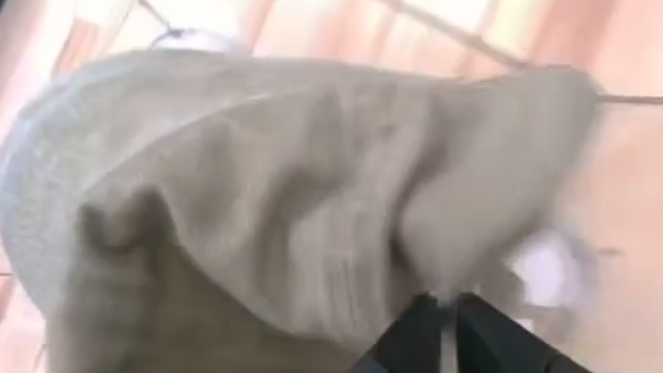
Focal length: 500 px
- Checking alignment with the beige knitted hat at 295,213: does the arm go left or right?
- Left.
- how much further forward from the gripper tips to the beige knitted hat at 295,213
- 3.7cm.
